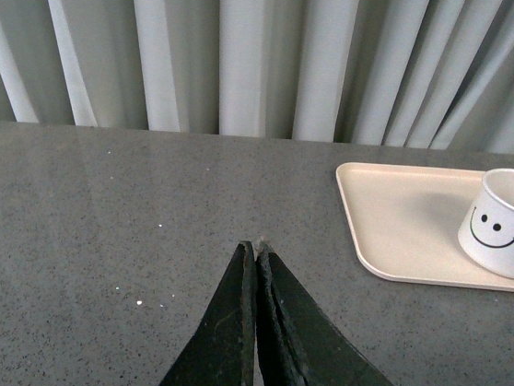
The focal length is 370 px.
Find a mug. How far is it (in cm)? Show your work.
Pixel: (486, 232)
Endpoints: (485, 172), (485, 267)
Size in pixels = 267 - 172 = 95 px
Actual size ~ 10.1 cm
Distance from the camera = focal length * actual size / size in pixels = 370 * 10.1 / 95 = 39.3 cm
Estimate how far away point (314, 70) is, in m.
0.565
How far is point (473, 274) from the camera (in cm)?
38.8
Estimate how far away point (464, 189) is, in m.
0.521
